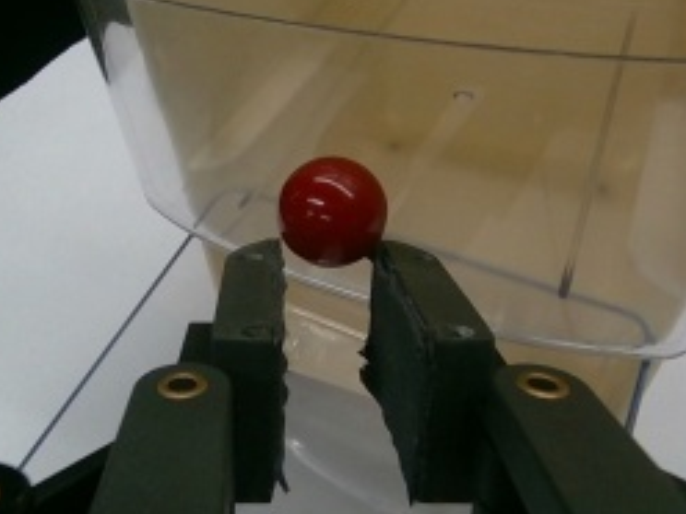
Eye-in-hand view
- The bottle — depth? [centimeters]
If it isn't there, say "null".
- null
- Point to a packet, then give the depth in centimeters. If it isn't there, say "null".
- null
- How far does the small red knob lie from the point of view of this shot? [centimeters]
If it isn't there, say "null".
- 10.6 centimetres
